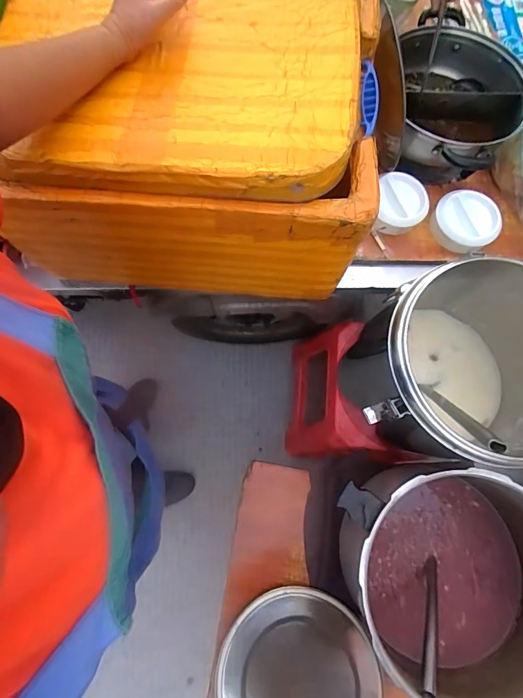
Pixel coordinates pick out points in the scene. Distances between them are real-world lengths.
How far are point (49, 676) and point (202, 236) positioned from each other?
47.3 cm

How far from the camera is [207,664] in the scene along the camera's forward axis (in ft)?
3.883

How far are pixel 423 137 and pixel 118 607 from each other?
2.886ft

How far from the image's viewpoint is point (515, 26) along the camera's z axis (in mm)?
988

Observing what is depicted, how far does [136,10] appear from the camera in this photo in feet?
1.484

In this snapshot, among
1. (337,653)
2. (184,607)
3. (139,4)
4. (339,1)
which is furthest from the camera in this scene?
(184,607)

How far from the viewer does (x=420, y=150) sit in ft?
2.634

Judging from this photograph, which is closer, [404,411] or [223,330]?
[404,411]

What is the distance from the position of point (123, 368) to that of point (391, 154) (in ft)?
3.252

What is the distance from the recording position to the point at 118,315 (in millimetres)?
1257

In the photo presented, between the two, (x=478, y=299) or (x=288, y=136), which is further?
(x=478, y=299)

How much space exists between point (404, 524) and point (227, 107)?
0.776 meters

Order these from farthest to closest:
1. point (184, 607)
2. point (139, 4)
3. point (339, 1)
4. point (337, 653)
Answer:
point (184, 607) → point (337, 653) → point (339, 1) → point (139, 4)

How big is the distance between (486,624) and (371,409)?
0.435m

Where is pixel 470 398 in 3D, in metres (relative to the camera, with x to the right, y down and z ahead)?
(0.410, 0.093, 0.837)

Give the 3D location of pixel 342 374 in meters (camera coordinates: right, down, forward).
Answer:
(0.186, 0.054, 0.967)

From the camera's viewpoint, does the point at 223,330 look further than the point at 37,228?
Yes

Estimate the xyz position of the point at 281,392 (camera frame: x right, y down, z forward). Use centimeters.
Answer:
(6.0, 13.8, 136.7)

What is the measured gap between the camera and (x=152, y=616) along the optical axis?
4.157 ft

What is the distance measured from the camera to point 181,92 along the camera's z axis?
0.491 m

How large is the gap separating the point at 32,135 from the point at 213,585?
125.3 cm

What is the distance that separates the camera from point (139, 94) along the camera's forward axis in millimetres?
494

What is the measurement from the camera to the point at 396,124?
29.99 inches
